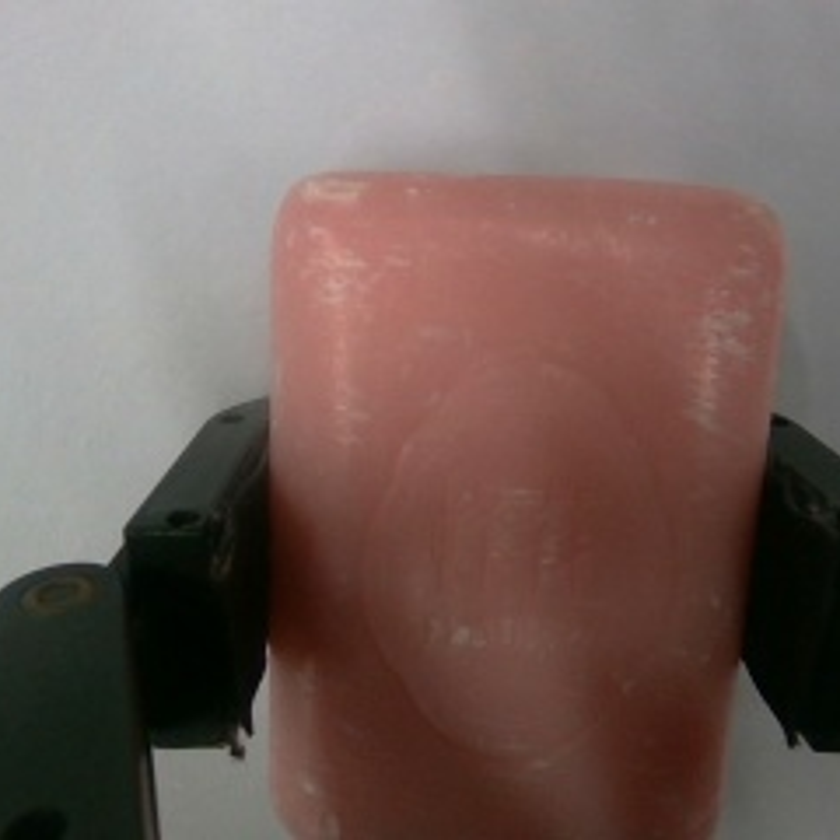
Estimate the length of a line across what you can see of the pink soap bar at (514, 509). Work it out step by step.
True span: about 4.5 cm
Edges: (274, 505), (753, 513)
Apparent span = sqrt((753 - 274)^2 + (513 - 505)^2) = 479 px
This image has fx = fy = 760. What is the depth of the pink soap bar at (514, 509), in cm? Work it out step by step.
Distance = focal length * true span / apparent span = 760 * 4.5 / 479 = 7.1 cm
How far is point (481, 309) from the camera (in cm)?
6.5
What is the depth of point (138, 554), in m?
0.065
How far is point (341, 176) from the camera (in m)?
0.070
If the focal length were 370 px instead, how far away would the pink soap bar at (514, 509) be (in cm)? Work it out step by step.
Distance = focal length * true span / apparent span = 370 * 4.5 / 479 = 3.5 cm
